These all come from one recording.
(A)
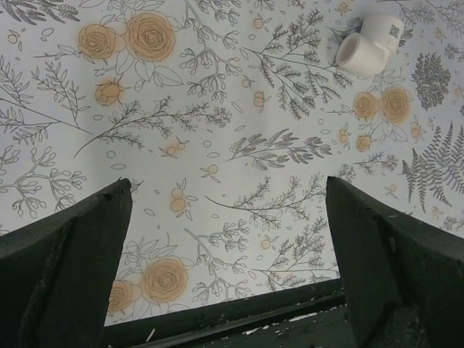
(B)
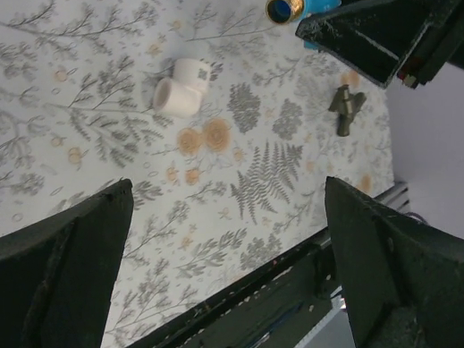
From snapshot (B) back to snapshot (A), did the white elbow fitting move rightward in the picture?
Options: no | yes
yes

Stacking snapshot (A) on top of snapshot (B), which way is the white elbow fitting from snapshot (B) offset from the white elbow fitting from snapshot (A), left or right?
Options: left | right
left

